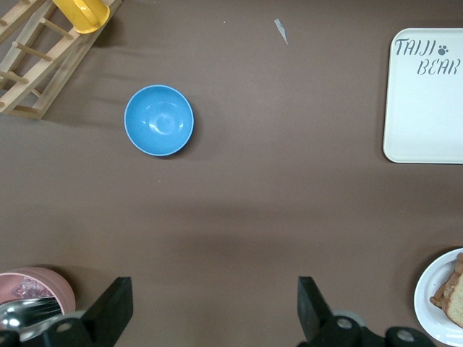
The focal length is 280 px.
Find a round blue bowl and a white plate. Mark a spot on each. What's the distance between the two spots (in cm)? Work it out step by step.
Round blue bowl: pixel (158, 117), depth ≈ 57.2 cm
White plate: pixel (423, 126), depth ≈ 57.4 cm
Gap across the image ≈ 54.7 cm
Depth gap = 57.4 − 57.2 = 0.2 cm
Straight-line distance = √(gap across the image² + depth gap²) = √(54.7² + 0.2²) = 54.7 cm
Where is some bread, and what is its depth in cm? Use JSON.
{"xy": [447, 298], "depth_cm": 56.3}
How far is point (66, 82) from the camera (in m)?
0.579
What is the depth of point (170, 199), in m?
0.606
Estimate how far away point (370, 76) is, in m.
0.566
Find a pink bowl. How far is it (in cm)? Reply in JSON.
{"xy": [47, 277], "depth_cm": 57.0}
